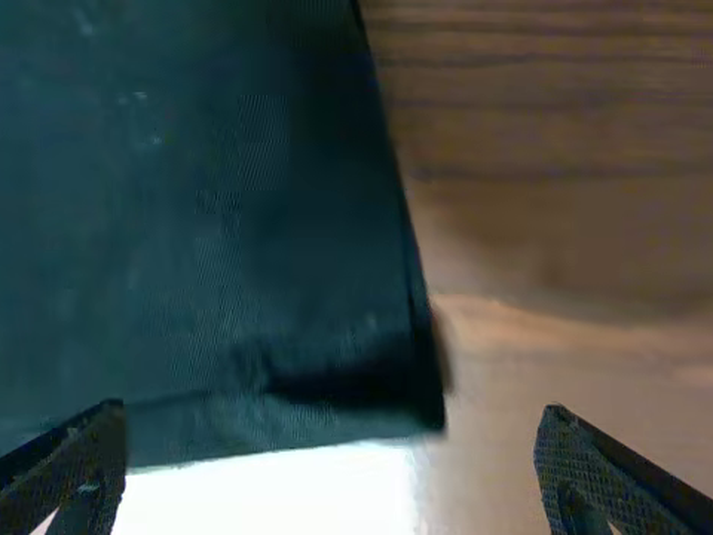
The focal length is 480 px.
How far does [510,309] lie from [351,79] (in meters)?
0.072

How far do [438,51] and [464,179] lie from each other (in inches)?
1.24

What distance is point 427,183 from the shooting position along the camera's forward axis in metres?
0.124

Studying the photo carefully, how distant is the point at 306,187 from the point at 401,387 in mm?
62

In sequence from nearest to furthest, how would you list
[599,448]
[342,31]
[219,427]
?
[599,448] < [342,31] < [219,427]

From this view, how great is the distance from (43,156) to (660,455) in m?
0.191

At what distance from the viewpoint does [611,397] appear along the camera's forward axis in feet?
0.440

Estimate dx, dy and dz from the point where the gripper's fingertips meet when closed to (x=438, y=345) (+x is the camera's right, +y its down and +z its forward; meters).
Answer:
(0.027, -0.013, 0.039)

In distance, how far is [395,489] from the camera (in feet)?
0.477

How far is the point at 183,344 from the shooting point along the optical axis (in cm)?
13.9

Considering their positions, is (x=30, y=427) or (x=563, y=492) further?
(x=30, y=427)

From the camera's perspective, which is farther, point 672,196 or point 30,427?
point 30,427

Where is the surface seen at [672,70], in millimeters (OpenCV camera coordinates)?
(73, -46, 115)

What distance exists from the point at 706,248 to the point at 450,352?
0.224 ft

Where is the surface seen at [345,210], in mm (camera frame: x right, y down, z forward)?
(-3, -15, 127)

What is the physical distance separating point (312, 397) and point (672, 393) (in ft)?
0.321

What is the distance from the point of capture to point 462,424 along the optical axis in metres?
0.139

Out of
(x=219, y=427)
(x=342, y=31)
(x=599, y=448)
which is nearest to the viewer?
(x=599, y=448)

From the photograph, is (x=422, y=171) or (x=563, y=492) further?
(x=422, y=171)

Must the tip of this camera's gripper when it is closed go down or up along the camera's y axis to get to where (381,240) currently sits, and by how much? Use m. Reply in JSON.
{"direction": "up", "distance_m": 0.042}

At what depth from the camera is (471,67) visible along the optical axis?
0.385 ft

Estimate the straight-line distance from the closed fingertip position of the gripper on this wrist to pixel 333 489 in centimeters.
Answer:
6.2

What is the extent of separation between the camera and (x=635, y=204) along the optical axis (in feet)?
0.401

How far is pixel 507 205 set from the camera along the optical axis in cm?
12.4

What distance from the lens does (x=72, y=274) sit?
0.448ft

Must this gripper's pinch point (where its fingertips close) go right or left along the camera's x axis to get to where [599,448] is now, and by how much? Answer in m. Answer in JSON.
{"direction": "right", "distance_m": 0.042}

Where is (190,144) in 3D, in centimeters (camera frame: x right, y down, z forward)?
(-4.4, -3.3, 12.6)
